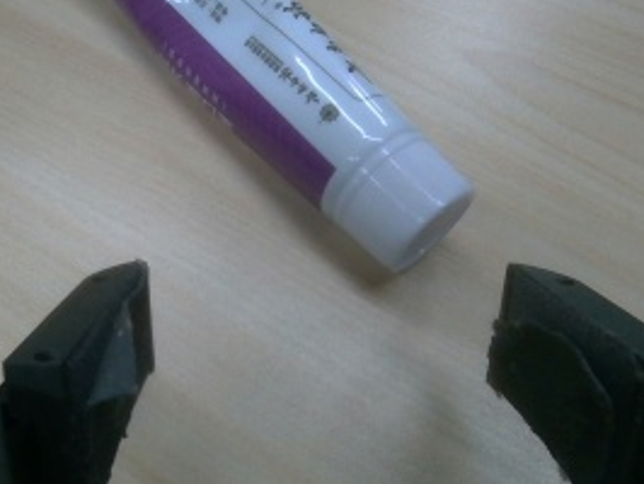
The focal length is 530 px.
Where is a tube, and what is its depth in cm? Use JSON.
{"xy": [245, 47], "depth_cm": 13.5}
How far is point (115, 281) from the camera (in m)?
0.08
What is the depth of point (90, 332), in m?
0.07
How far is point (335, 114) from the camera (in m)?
0.12
